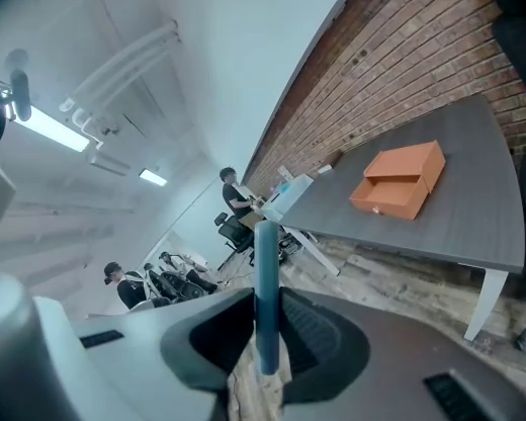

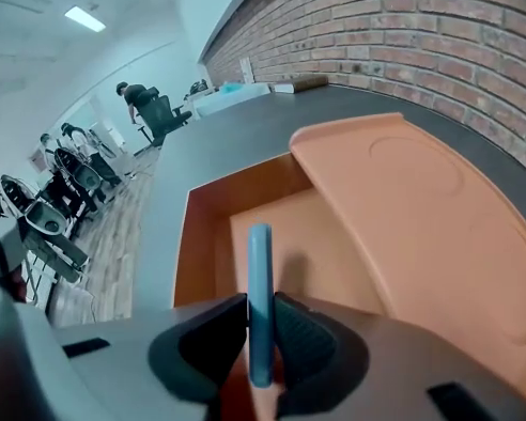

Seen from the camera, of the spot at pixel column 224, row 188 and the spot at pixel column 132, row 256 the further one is the spot at pixel column 132, row 256.
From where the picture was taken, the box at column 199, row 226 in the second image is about 0.15 m away.
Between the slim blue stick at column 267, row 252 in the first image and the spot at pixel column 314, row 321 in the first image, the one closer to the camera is the spot at pixel column 314, row 321 in the first image.
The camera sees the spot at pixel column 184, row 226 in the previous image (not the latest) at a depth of 4.52 m.
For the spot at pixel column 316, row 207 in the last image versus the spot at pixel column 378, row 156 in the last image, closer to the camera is the spot at pixel column 378, row 156 in the last image.
